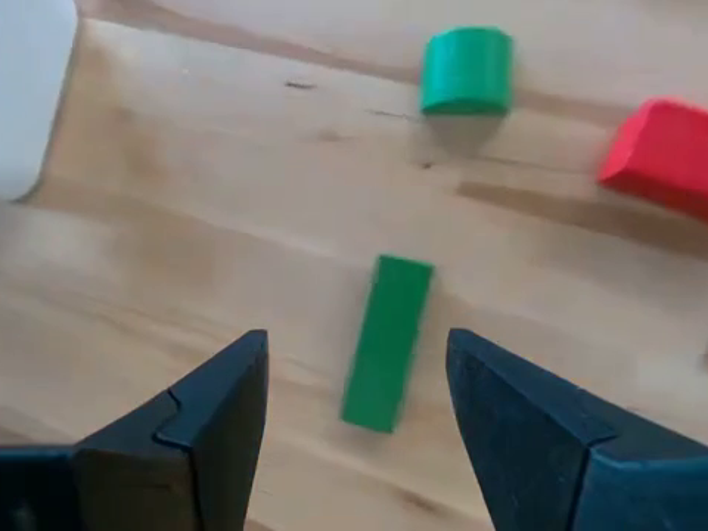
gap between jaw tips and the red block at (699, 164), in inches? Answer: approx. 5.8 inches
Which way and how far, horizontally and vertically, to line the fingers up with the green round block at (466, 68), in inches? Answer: 2.0 inches right and 2.5 inches up
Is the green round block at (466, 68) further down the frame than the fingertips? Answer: no
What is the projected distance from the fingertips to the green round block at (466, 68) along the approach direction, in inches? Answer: approx. 4.6 inches
